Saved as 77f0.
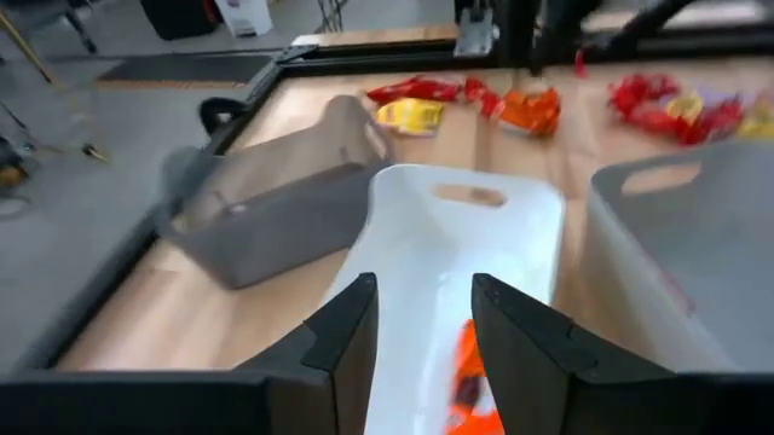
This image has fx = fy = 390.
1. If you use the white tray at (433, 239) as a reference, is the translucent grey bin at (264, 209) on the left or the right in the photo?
Left.
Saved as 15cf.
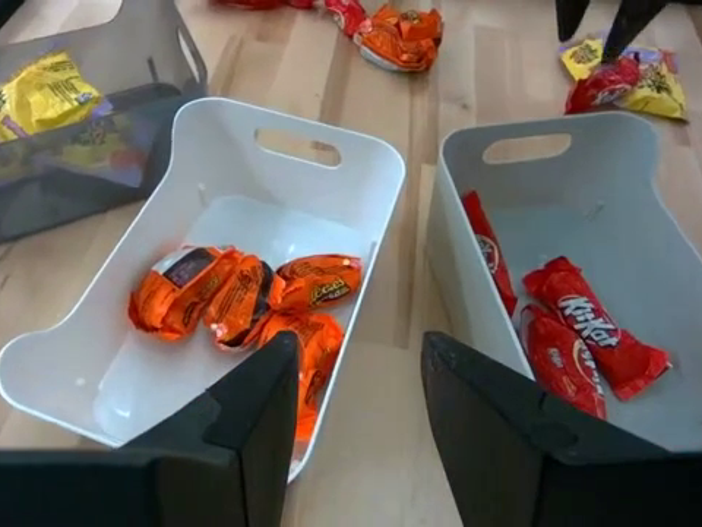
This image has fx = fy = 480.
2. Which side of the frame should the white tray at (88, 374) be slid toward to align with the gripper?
Right.
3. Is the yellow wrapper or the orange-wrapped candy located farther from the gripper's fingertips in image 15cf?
The yellow wrapper.
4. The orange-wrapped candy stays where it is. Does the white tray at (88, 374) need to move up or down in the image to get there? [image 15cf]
Up.
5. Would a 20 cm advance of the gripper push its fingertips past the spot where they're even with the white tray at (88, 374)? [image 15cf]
Yes.
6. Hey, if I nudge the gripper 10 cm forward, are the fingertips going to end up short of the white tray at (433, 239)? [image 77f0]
Yes.
